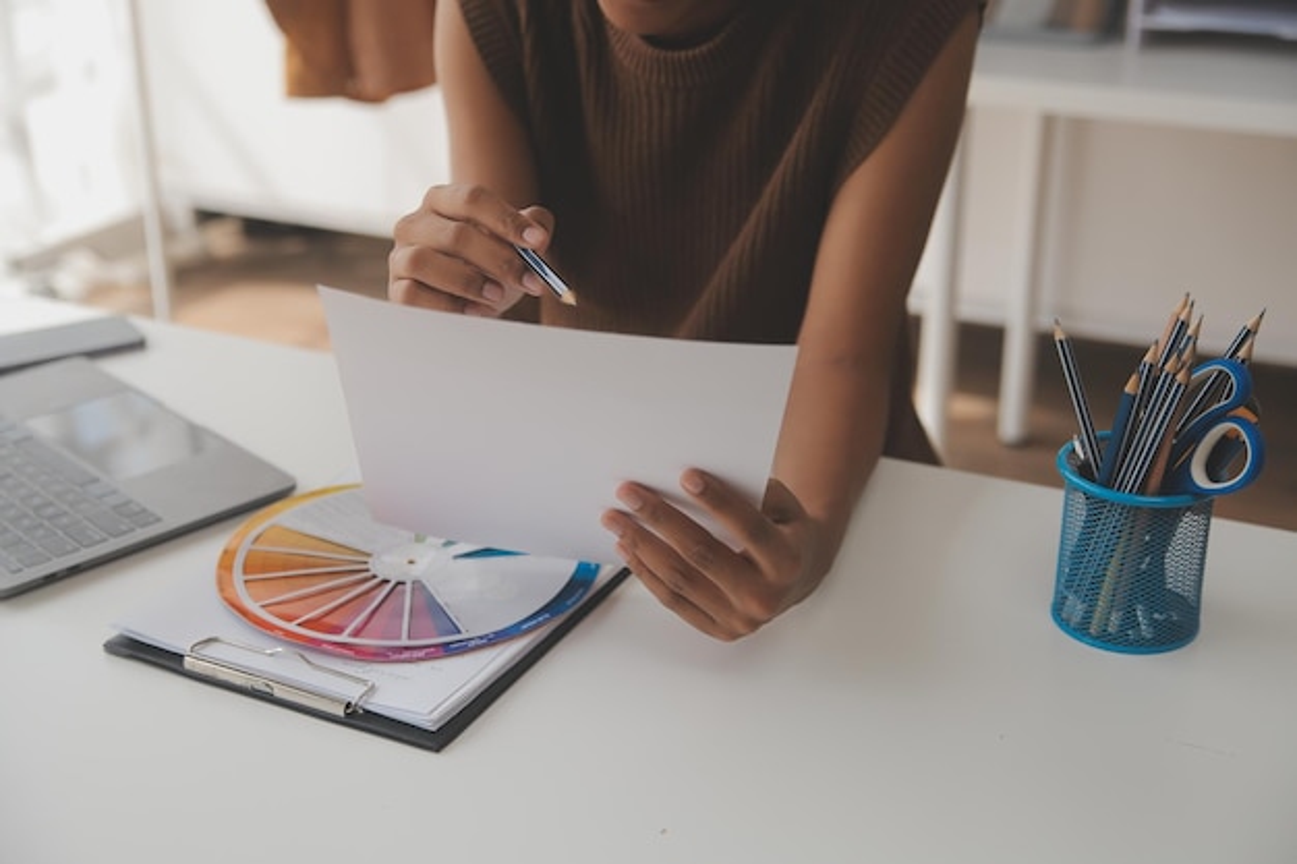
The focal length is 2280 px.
Please tell me the depth of the scissors as seen from the camera. (in m)
1.29
How far into the scene is the black clipboard near (x=357, y=713), counting from the camera in m?
1.29
Estimate how far from the lens the blue mesh pencil cup is. (in m)
1.33
what is distance of the color wheel swatch to the camera
(in m)
1.41
Where along the depth axis is the pencil near (x=1078, y=398), counting from the camera in m?
1.34
Judging from the image, how far is the black clipboard near (x=357, y=713) from the spot at (x=583, y=373) in m?
0.23
Tell me how far into the scene the metal clipboard clip sits, measured from the camera. (in m)
1.30
